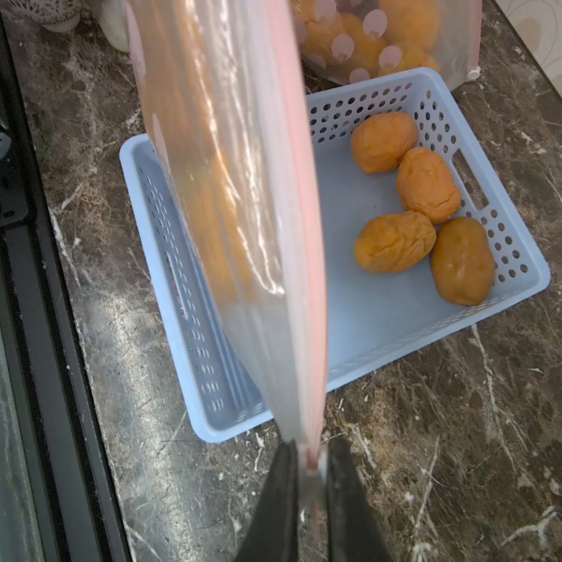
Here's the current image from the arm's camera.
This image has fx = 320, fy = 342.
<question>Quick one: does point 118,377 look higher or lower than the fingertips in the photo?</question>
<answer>higher</answer>
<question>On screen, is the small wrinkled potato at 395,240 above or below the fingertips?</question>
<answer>above</answer>
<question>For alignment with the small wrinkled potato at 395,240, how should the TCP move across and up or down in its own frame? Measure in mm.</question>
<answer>right: 83 mm, down: 23 mm</answer>
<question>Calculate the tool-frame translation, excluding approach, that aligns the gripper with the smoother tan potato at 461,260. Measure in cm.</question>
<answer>right: 15.1 cm, down: 4.0 cm</answer>
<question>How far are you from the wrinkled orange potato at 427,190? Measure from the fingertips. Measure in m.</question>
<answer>~0.309 m</answer>
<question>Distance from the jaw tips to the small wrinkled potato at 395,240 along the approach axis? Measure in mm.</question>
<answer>~240 mm</answer>
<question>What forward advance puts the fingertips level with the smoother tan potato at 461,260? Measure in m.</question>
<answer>~0.235 m</answer>
